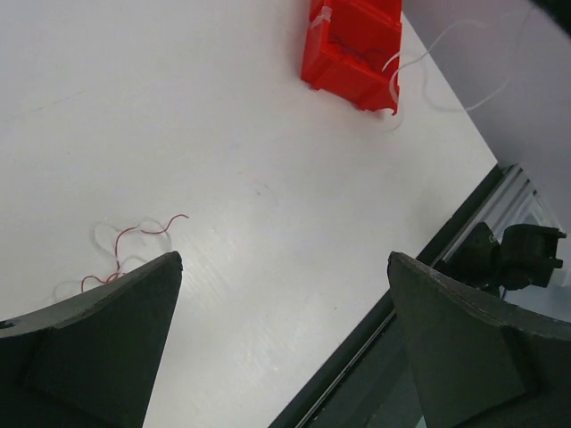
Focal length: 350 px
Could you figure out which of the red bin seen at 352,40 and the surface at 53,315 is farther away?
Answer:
I think the red bin seen at 352,40.
